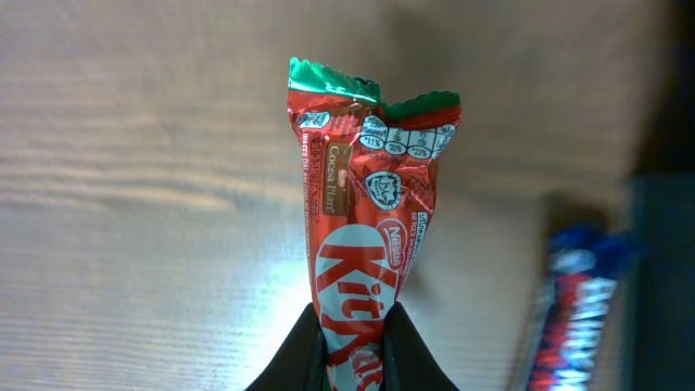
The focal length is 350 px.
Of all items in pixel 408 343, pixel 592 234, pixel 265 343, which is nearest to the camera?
pixel 408 343

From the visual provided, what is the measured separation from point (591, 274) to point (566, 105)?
84 millimetres

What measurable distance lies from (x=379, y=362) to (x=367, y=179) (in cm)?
4.1

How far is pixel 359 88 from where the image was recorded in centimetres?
7.5

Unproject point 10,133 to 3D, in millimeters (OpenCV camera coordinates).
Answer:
(-200, -37, 205)

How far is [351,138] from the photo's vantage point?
7.3 centimetres

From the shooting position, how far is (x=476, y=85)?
0.596 ft

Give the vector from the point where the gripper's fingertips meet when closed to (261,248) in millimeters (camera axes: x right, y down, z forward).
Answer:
(-48, -5, 100)

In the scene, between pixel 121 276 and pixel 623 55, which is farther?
pixel 121 276

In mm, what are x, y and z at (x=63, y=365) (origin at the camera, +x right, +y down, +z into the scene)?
(-172, 102, 210)

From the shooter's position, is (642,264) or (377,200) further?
(642,264)

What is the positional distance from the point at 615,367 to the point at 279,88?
0.757 feet

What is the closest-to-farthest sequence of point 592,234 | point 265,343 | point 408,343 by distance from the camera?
point 408,343 → point 592,234 → point 265,343

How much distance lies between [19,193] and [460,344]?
26.9cm

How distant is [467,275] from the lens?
0.612 ft

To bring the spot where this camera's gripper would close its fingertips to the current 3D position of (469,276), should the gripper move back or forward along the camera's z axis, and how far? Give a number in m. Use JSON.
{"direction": "forward", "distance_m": 0.091}

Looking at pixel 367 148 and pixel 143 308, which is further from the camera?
pixel 143 308

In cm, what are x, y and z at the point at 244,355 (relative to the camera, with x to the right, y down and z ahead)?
(-6.0, 9.1, 19.9)

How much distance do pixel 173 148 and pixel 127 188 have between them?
0.036 metres

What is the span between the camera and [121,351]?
206 millimetres

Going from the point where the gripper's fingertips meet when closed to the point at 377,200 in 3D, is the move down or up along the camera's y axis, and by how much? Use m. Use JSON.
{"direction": "up", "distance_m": 0.033}

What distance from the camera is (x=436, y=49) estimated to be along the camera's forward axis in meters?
0.182

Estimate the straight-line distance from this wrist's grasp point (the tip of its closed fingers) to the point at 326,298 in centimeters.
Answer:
2.4

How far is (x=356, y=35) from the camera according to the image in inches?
7.30

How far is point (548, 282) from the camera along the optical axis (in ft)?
0.575

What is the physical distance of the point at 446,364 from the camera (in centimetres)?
19.0

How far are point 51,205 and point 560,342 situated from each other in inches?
11.12
